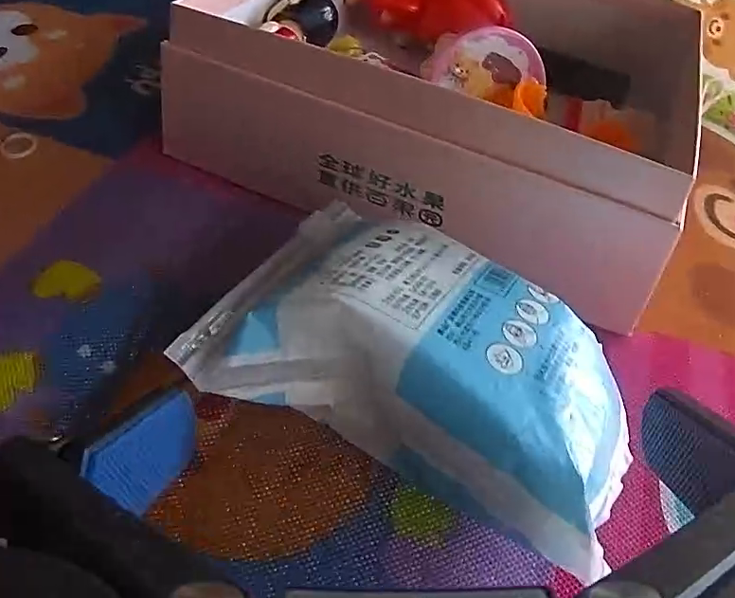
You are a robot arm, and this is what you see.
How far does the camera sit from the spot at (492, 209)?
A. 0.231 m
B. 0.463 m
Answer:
A. 0.231 m
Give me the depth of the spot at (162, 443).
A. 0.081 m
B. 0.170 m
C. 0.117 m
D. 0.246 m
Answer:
C. 0.117 m
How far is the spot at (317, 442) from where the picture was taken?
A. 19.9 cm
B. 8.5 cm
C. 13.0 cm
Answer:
A. 19.9 cm
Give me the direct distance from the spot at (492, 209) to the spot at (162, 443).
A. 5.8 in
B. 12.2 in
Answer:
A. 5.8 in
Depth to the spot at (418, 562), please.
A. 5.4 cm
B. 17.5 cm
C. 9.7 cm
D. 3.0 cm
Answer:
B. 17.5 cm
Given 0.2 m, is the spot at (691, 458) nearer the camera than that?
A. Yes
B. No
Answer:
A. Yes
